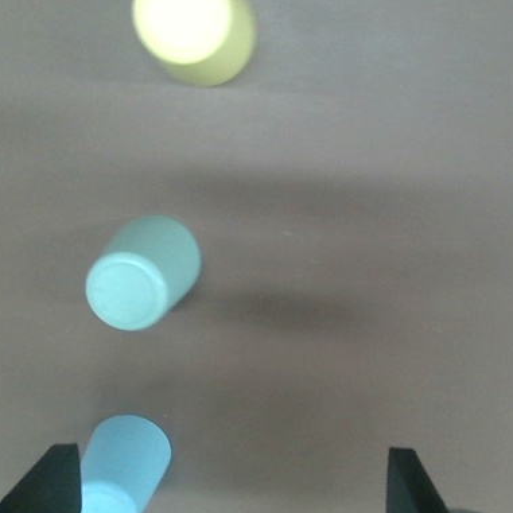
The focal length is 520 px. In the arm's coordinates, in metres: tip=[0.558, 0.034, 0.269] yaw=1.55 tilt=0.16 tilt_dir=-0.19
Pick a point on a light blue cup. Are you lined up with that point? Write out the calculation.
Light blue cup: pixel (150, 264)
Going straight down, the gripper lands at: (266, 253)
Offset right in the image ≈ -0.074 m
Offset up in the image ≈ 0.012 m (measured parallel to the ground, though from here the point appears below the landing spot)
Image right, in the arm's axes = (cos(yaw), sin(yaw)) = (cos(1.55), sin(1.55)) = (0.021, 1.000)
Image up, in the arm's axes = (-sin(yaw), cos(yaw)) = (-1.000, 0.021)
Move = offset right × image right + offset up × image up = -0.074 × (0.021, 1.000) + 0.012 × (-1.000, 0.021) = (-0.014, -0.074) m
Target = tip + move = (0.558, 0.034) + (-0.014, -0.074) = (0.544, -0.040) m
Distance to move = √((-0.014)² + (-0.074)²) = 0.075 m
Lined up (within 0.02 m)? 0.075 ≥ 0.02, so no
